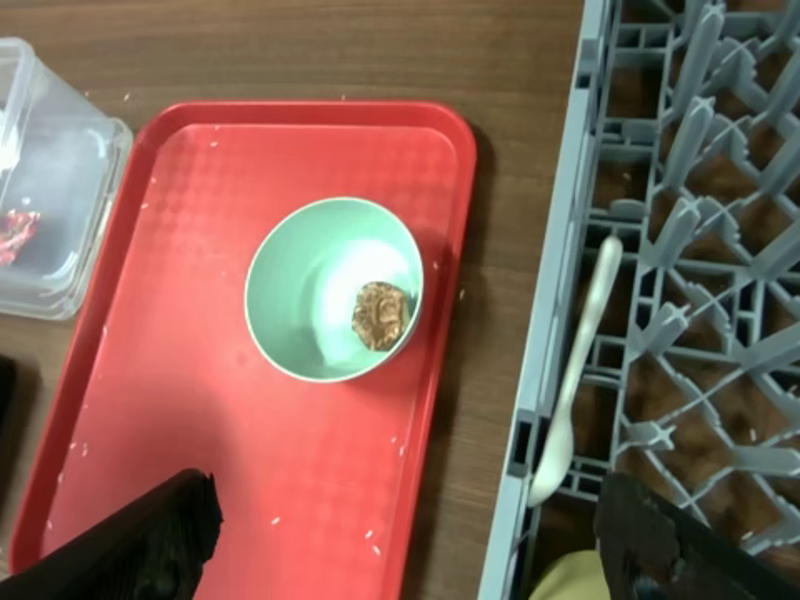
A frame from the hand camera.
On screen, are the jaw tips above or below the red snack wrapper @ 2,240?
In the picture, the jaw tips are below the red snack wrapper @ 2,240.
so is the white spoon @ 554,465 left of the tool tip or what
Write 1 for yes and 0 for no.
0
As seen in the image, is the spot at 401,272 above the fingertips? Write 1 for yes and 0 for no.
1.
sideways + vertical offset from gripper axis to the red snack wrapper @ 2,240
Shift 29.7 cm to the left and 5.4 cm down.
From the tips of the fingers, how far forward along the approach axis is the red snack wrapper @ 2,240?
That'd be 30.2 cm.
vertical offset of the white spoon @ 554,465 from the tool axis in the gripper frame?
The up/down move of the end effector in its own frame that lines it up with the white spoon @ 554,465 is 12.0 cm down.
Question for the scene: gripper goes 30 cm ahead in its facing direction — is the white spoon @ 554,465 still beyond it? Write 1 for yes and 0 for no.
0
